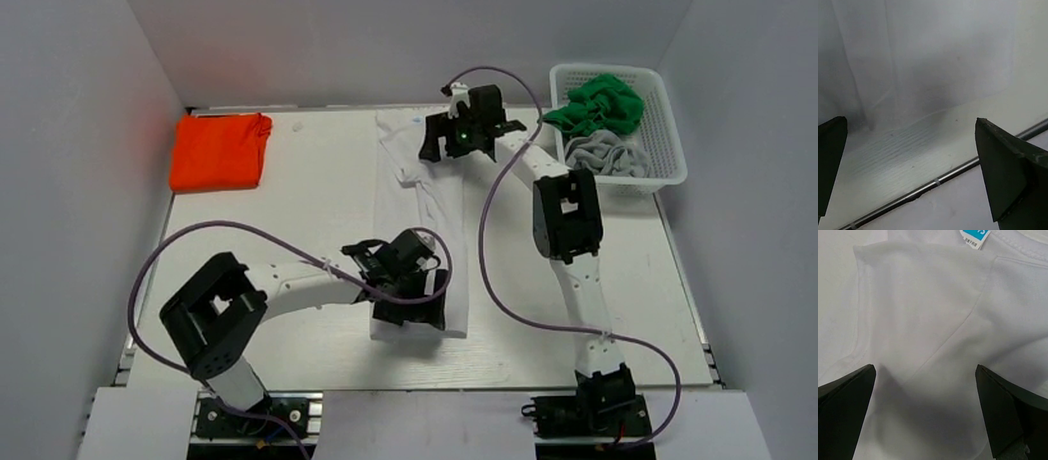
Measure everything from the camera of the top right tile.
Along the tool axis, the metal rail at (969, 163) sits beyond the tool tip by 0.8 inches.
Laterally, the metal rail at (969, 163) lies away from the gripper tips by 2.4 inches right.
